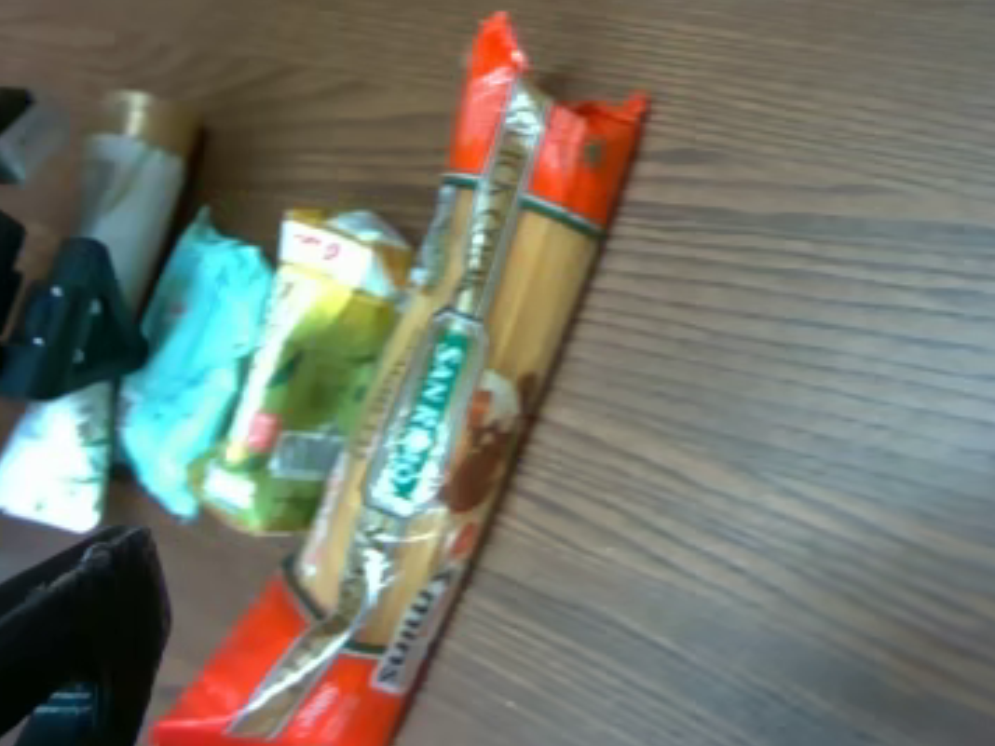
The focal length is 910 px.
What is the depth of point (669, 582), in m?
0.347
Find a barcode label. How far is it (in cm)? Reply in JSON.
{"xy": [306, 454], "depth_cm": 37.8}
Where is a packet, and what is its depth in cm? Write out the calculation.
Pixel: (342, 258)
Endpoints: (245, 528), (360, 213)
Size in the image = √((360 - 245)² + (528 - 213)²) = 335 px
Actual size ≈ 13.5 cm
Distance from the camera = focal length · actual size / size in the image = 910 · 13.5 / 335 = 36.7 cm
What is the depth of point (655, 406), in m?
0.367
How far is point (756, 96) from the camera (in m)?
0.387
